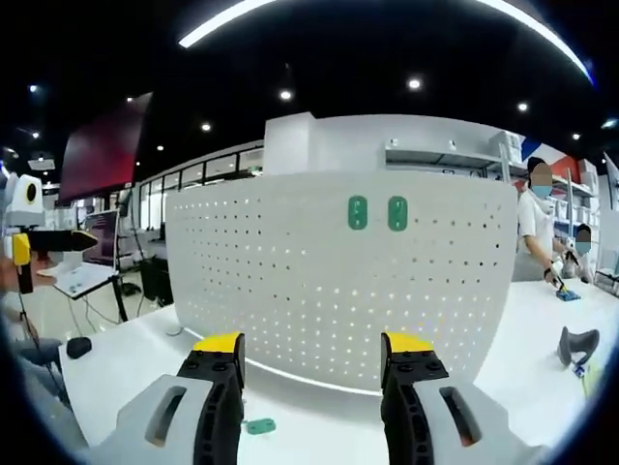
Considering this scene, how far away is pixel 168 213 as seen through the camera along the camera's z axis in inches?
16.52

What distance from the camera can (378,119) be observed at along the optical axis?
7.884 feet

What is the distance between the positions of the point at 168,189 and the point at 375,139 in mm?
5540

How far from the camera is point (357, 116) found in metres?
2.499

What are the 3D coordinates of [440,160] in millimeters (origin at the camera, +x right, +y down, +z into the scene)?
(1517, -943, 1955)

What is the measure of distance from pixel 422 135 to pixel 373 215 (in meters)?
2.800

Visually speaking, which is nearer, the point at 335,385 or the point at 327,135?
the point at 335,385

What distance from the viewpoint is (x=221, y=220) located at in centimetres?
34.9

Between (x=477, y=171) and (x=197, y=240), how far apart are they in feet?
10.121

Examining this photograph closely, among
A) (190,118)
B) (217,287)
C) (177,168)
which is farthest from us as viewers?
(177,168)

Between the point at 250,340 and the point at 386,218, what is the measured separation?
0.332 meters

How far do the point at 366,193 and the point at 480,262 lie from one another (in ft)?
0.614

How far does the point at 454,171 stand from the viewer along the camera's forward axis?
6.976ft

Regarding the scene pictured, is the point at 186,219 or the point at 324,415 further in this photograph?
the point at 186,219

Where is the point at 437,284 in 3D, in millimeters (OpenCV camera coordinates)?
(167, 59, 232)

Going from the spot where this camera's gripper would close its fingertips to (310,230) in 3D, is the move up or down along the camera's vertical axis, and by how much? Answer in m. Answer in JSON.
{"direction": "up", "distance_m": 0.069}

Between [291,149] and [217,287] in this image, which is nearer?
[217,287]

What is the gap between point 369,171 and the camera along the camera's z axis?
0.821ft

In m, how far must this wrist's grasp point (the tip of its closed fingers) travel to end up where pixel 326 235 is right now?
0.165

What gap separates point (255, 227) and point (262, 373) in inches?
11.43

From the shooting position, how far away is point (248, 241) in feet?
1.082

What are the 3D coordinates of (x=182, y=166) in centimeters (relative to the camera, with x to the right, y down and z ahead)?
(-365.2, -206.0, 461.8)

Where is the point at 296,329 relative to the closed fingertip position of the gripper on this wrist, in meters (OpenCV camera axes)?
(-0.038, 0.094, 0.189)

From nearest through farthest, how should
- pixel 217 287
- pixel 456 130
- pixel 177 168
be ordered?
pixel 217 287 < pixel 456 130 < pixel 177 168

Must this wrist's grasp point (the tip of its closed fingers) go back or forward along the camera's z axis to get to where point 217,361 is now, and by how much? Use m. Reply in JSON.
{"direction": "back", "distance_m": 0.059}

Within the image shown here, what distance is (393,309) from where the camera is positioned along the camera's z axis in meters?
0.258

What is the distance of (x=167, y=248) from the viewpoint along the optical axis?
0.436 metres
